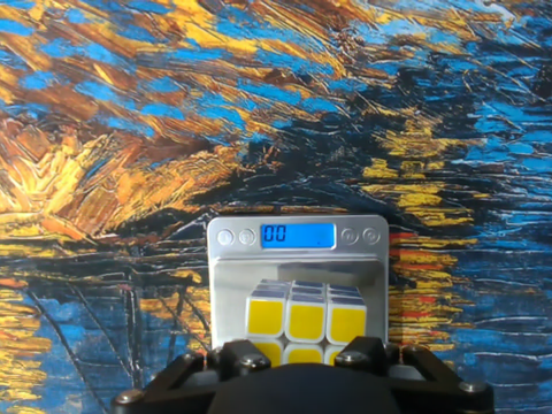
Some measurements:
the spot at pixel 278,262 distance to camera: 30.4 centimeters.
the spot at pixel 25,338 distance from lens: 33.6 centimeters.
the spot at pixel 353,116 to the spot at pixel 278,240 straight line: 8.4 centimeters.
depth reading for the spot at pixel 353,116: 29.7 centimeters.
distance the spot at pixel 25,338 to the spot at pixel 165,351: 8.7 centimeters.
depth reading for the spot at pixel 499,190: 29.5 centimeters.
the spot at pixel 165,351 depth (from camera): 33.0 centimeters.
